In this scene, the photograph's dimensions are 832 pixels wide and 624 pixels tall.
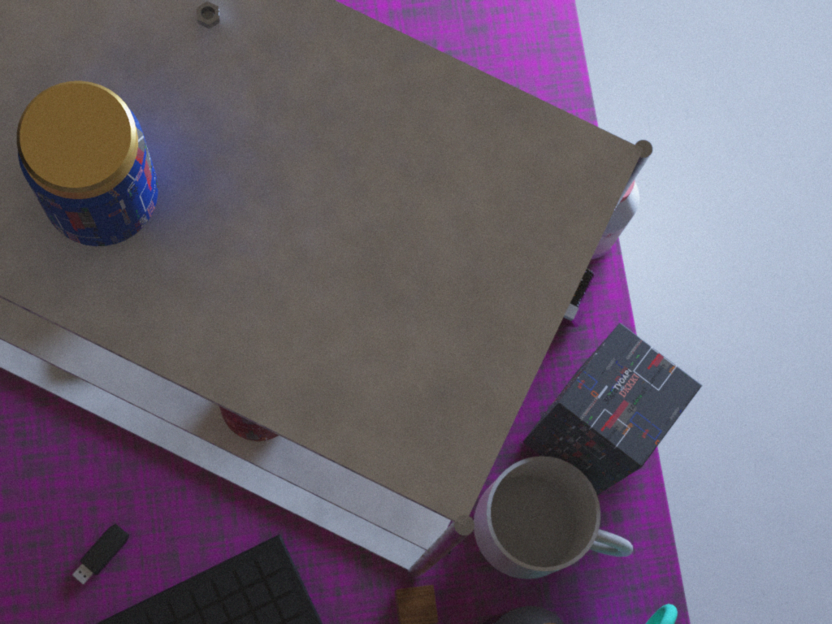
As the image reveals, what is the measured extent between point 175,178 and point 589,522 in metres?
0.494

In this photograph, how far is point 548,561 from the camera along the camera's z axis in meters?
1.282

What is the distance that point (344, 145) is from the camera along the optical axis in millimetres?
907

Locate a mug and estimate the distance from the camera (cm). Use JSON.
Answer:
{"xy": [541, 519], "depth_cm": 129.0}

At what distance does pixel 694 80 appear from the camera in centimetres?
221.3

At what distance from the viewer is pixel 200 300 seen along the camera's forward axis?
0.881 metres

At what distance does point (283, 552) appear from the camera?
4.133ft

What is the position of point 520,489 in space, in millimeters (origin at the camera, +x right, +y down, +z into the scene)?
(87, 147, 1294)

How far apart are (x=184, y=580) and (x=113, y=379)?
24.3 cm

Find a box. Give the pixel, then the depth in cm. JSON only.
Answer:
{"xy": [614, 409], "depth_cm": 112.0}

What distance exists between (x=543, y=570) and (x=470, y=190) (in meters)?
0.392

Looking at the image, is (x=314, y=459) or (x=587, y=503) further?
(x=587, y=503)

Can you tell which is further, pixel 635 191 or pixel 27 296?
pixel 635 191

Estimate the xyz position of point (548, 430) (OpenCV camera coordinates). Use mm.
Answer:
(103, 92, 1208)

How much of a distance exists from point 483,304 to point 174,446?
0.469 metres

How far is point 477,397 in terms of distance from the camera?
2.883 feet

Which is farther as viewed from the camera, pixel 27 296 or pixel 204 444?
pixel 204 444

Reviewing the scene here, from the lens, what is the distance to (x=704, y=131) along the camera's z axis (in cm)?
219.7

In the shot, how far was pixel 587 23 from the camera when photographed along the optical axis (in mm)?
2222
